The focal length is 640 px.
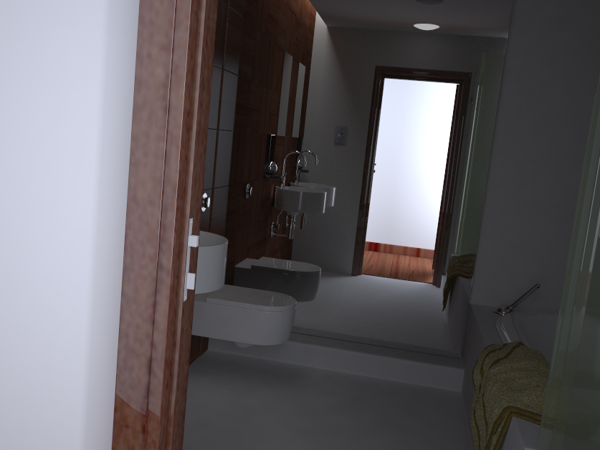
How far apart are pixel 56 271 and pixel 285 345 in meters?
2.63

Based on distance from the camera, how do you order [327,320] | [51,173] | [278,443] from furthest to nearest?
[327,320]
[278,443]
[51,173]

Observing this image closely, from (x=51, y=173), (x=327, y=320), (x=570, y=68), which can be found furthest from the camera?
(x=327, y=320)

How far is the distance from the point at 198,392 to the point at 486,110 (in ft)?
6.85

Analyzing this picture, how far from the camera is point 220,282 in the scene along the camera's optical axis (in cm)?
229

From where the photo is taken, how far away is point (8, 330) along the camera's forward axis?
1104 mm

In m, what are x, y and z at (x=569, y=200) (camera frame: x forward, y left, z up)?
(3.43, -1.43, 0.13)

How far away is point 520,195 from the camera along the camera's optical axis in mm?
3474

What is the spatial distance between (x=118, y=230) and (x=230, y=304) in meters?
2.13

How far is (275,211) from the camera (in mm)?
3691

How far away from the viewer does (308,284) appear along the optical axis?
3.71 m

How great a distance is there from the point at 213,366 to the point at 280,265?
2.31ft

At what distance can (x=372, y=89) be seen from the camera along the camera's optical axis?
3519 mm

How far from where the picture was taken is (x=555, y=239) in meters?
3.47

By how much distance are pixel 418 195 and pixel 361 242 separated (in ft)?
1.36

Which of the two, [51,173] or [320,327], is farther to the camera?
[320,327]

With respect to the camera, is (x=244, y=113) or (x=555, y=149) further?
(x=244, y=113)

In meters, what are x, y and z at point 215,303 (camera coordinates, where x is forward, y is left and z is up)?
(3.16, 0.42, -0.39)

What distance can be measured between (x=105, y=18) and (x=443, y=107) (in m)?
2.70

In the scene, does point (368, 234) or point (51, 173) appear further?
point (368, 234)

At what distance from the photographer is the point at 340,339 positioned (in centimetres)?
371

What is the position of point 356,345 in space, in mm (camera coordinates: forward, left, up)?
(3657, -324, -693)

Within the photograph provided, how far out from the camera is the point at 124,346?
101cm
